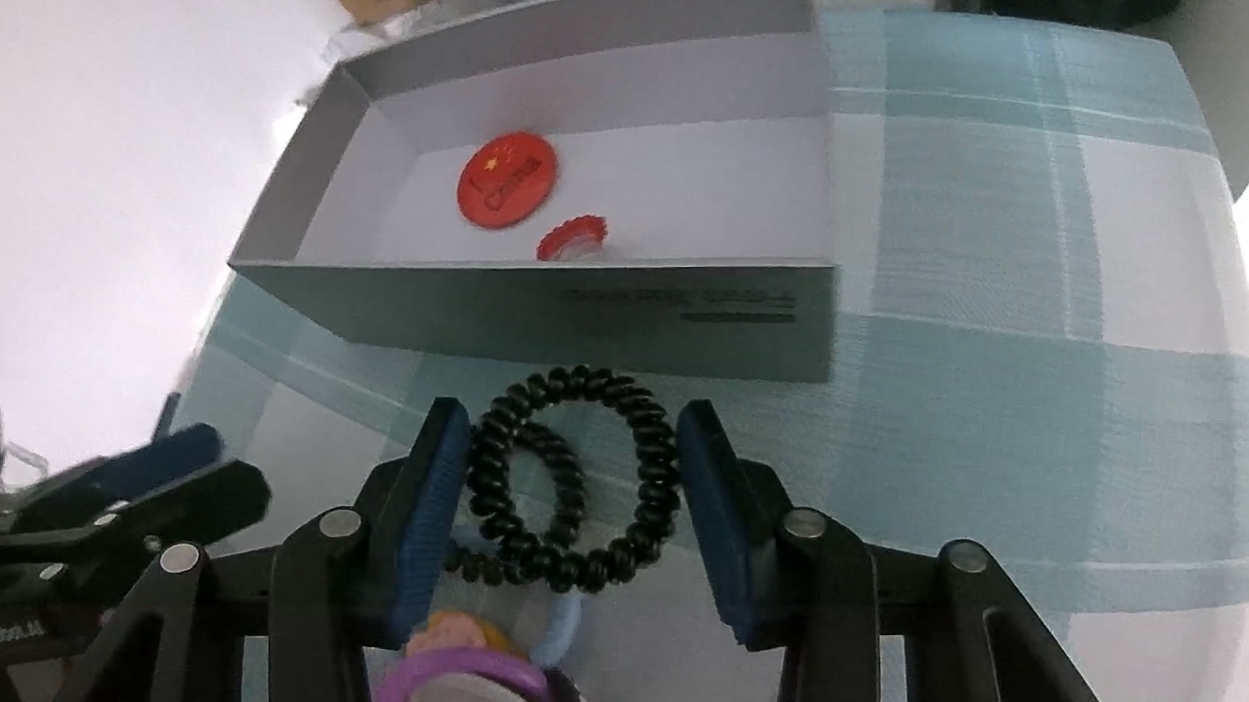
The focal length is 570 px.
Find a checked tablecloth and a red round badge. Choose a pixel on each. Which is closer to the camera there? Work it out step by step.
Checked tablecloth: pixel (1020, 365), depth ~ 11.3 cm
Red round badge: pixel (511, 179), depth ~ 21.0 cm
Depths: 11.3 < 21.0
Closer: checked tablecloth
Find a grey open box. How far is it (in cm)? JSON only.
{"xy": [561, 305], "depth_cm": 12.6}
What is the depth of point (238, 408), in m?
0.223
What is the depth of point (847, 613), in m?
0.054
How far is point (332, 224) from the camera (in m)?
0.209
